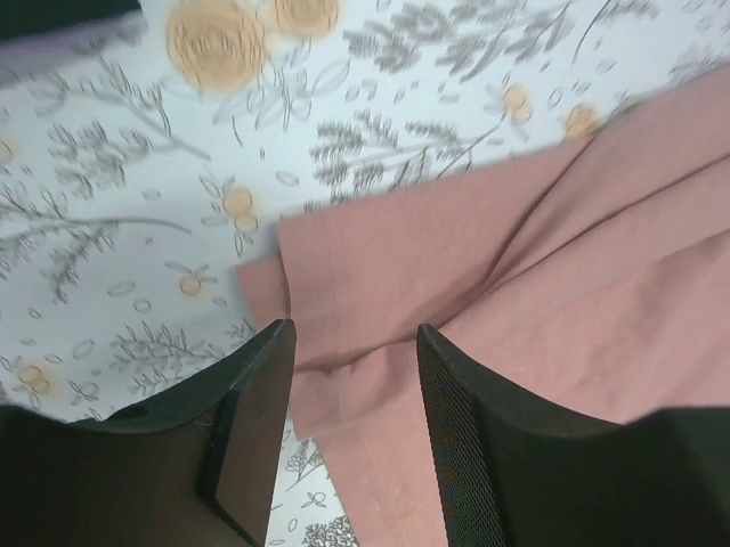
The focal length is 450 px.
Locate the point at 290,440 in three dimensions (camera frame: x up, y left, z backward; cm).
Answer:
(-8.0, 3.2, -22.0)

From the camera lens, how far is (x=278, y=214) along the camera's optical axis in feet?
0.66

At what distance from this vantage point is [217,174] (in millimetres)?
192

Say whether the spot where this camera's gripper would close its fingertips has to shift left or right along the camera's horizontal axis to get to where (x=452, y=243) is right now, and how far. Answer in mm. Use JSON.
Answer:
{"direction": "right", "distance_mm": 48}

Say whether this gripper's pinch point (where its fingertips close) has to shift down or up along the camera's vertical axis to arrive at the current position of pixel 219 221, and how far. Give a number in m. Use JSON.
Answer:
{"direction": "up", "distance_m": 0.043}

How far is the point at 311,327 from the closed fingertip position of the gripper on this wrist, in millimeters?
65

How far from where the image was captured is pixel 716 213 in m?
0.23

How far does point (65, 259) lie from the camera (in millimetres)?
187

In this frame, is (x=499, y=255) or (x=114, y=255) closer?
(x=114, y=255)

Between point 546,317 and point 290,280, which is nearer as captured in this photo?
point 290,280

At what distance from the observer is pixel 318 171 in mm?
200

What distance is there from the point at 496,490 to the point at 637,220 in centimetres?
21.0

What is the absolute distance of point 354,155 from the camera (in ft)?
0.66

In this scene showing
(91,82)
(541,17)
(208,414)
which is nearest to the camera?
(208,414)

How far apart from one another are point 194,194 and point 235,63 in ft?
0.19

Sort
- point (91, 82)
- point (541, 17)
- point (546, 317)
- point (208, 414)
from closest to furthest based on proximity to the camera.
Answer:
point (208, 414), point (91, 82), point (541, 17), point (546, 317)

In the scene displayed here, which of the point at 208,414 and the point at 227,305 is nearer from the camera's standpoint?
the point at 208,414

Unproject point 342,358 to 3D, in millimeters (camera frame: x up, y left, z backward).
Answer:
(-39, 6, -218)

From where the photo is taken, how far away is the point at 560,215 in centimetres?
22.2

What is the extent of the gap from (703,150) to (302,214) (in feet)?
0.70

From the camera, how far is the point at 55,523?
39mm

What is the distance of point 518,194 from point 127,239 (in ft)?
0.60

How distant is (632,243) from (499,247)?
0.07 meters

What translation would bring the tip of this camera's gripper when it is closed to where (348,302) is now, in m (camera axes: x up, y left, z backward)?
(0.006, 0.002, -0.063)

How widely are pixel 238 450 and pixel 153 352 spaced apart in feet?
0.44

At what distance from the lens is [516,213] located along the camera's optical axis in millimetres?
221

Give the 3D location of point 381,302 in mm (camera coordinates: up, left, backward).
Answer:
(-12, -12, -216)
